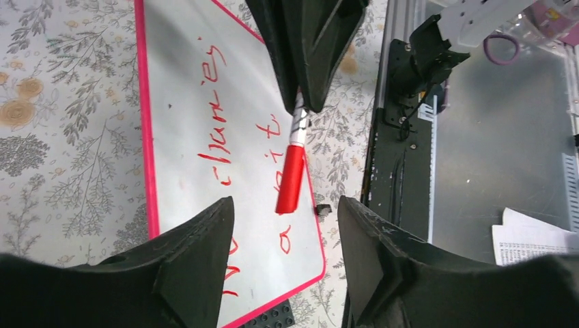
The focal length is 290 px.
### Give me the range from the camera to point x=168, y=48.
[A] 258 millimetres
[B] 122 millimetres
[A]

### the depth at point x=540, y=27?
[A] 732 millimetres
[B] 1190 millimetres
[A]

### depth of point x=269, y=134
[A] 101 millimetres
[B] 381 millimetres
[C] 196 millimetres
[B]

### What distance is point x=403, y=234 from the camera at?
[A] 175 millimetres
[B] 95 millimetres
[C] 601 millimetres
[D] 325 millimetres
[B]

